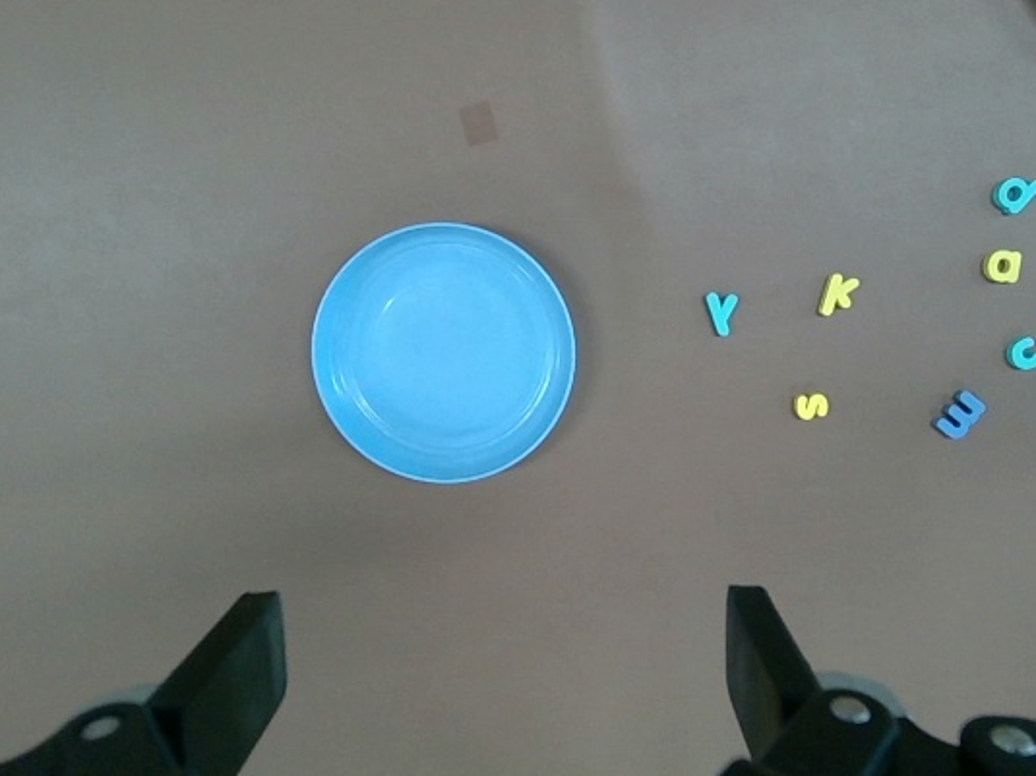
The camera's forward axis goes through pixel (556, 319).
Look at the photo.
Determine the vector, in cm, from the camera's origin to the yellow letter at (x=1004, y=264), with components along x forward, y right, z up. Answer: [57.9, 34.8, 4.3]
